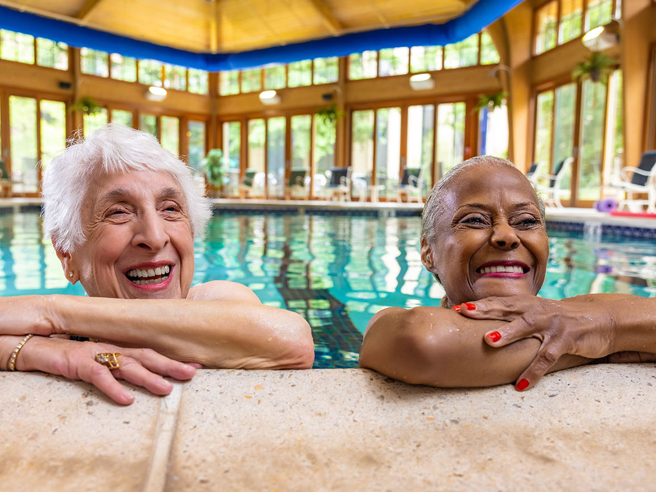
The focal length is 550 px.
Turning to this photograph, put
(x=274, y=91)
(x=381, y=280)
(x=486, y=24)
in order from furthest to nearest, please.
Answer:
1. (x=274, y=91)
2. (x=486, y=24)
3. (x=381, y=280)

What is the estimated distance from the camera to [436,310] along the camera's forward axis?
1147mm

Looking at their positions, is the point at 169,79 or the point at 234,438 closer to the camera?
the point at 234,438

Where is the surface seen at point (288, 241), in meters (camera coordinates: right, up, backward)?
(-0.48, 0.06, -6.66)

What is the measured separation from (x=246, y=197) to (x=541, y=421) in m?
17.2

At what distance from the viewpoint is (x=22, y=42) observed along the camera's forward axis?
14635 mm

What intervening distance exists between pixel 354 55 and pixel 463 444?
661 inches

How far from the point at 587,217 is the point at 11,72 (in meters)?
14.3

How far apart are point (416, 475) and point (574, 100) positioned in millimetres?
12969

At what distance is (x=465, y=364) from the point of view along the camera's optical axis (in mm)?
1116

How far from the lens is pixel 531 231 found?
4.67 feet

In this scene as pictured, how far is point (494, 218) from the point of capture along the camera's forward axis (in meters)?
1.42

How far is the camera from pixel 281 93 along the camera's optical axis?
17.6 metres

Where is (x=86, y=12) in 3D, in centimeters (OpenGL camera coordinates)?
(-490, 475, -1098)

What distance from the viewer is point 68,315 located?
1.18 meters

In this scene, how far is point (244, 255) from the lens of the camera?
5456 millimetres

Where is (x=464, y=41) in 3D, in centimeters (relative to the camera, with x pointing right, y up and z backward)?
(375, 561, -1505)

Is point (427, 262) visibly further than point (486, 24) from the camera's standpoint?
No

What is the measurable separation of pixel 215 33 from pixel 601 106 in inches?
364

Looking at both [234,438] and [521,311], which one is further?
[521,311]

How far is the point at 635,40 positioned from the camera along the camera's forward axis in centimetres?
983

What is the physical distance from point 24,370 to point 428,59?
15.9 m

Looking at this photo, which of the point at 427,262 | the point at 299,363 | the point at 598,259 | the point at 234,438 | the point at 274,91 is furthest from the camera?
the point at 274,91
